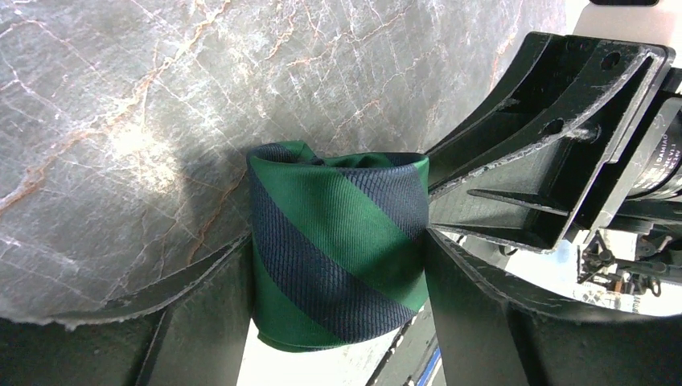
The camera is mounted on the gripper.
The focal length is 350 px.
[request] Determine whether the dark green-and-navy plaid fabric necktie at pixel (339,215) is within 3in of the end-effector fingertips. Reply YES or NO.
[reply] YES
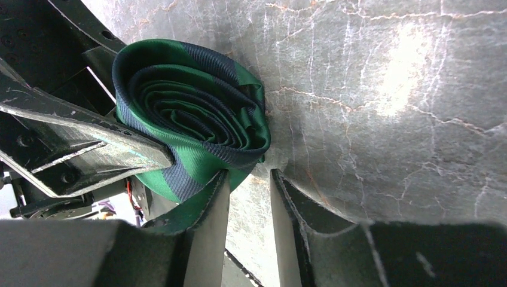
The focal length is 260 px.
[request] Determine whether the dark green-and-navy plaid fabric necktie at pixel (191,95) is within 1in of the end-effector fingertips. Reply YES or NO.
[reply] NO
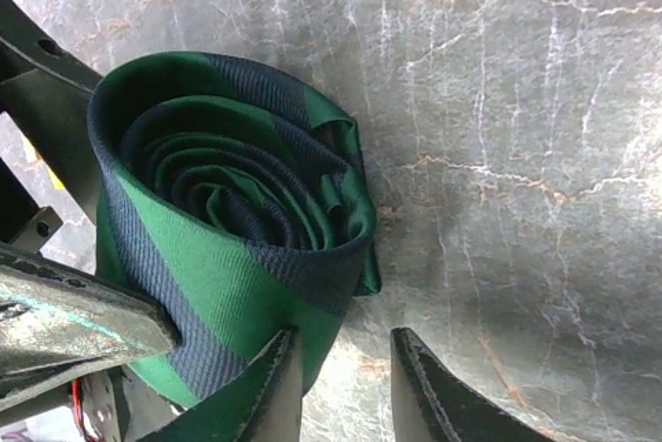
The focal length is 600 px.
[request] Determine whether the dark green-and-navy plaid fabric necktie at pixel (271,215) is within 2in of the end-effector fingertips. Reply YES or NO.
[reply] YES
